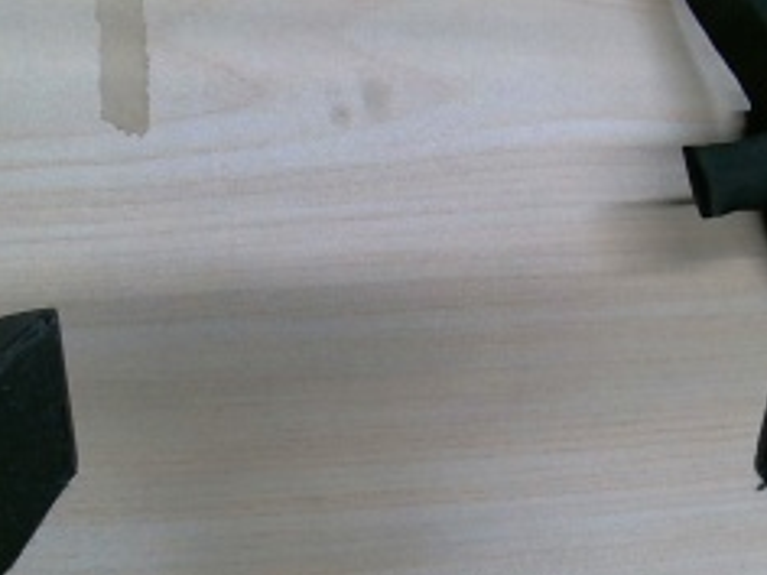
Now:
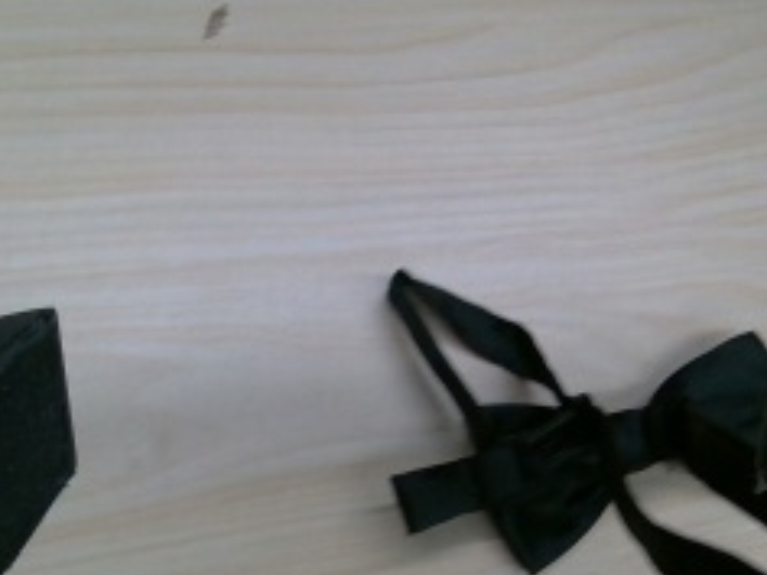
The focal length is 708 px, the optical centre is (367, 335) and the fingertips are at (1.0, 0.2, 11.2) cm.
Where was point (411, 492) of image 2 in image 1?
[708, 168]
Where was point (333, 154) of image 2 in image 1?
out of view
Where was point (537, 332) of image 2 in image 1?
out of view
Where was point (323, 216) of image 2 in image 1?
out of view
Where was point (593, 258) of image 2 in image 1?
out of view
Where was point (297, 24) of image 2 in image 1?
out of view
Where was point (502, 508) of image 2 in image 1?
out of view
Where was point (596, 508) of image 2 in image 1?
out of view
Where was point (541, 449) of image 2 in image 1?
out of view
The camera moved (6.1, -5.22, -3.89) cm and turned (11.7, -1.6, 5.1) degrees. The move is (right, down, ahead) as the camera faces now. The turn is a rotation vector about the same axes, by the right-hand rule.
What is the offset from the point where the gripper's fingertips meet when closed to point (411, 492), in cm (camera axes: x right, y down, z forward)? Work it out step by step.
Same point in image 1: (708, 168)
Lens distortion: small
Corrected for the turn = (708, 168) rotated by (-11.7, 1.6, -5.1) degrees = (712, 284)
Shift in x = 712 − 411 = 301 px
Pixels from centre = 712 − 367 = 345 px
Depth = (focal length × move right − pixels from centre × move ahead) ÷ shift = (708 × 6.1 − 345 × (-3.89)) ÷ 301 = (4318.8 − (-1342.05)) ÷ 301 = 5660.85 ÷ 301 = 18.8 cm
Right of the camera = (x − centre x) × depth ÷ focal length = (411 − 367) × 18.8 ÷ 708 = 1.2 cm
Down from the camera = (y − centre y) × depth ÷ focal length = (492 − 335) × 18.8 ÷ 708 = 4.2 cm
Offset = (right, down, depth) − fingertips = (1.2, 4.2, 18.8) − (1.0, 0.2, 11.2) = (0.2, 4.0, 7.6) cm
Between the fingers? no
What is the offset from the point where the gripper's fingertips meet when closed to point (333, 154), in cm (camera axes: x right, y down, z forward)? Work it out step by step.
Same point in image 1: out of view, so can't triangulate
Depth ≈ 23.8 cm
Right of the camera = (x − centre x) × depth ÷ focal length = (333 − 367) × 23.8 ÷ 708 = -1.1 cm
Down from the camera = (y − centre y) × depth ÷ focal length = (154 − 335) × 23.8 ÷ 708 = -6.1 cm
Offset = (right, down, depth) − fingertips = (-1.1, -6.1, 23.8) − (1.0, 0.2, 11.2) = (-2.1, -6.3, 12.6) cm
Between the fingers? no
